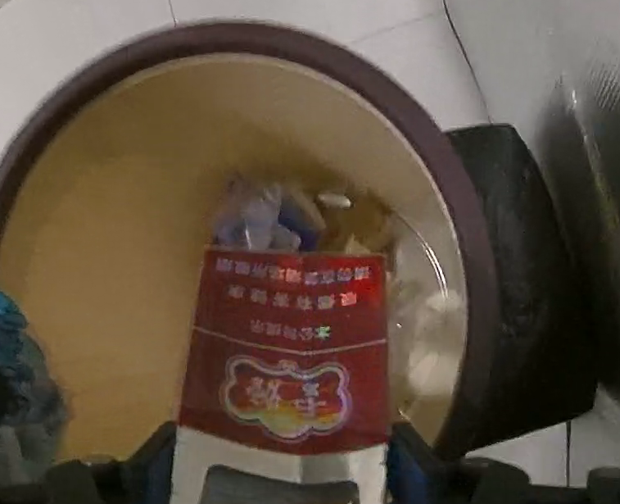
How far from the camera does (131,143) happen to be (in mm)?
312

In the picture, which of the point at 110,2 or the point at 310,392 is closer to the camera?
the point at 310,392

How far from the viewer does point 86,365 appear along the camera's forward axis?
1.086 ft

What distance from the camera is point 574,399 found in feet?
1.464

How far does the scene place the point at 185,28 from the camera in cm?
25.0

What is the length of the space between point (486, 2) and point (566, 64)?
7.04 inches

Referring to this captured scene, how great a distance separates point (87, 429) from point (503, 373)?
12.19 inches

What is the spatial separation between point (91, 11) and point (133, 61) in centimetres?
73.1

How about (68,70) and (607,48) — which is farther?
(68,70)

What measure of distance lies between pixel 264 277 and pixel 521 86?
0.374 m

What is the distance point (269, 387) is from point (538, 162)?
1.354 feet

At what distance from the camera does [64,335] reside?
0.319m

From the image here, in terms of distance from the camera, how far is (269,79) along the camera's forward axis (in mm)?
265

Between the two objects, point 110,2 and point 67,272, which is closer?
point 67,272

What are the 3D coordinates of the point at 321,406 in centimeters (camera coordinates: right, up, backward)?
(0.3, -3.5, -13.5)

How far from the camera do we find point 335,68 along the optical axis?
0.234 m

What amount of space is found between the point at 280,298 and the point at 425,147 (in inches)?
3.97

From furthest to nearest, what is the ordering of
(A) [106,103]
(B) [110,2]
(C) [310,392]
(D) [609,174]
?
(B) [110,2] > (D) [609,174] > (A) [106,103] > (C) [310,392]

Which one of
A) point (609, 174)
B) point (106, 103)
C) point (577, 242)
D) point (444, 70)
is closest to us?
point (106, 103)

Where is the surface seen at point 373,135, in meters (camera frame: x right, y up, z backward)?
(0.027, 0.050, -0.259)

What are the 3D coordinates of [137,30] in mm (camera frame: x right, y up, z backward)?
(-255, 332, -847)

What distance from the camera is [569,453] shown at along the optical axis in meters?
0.634

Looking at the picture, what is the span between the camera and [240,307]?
148mm
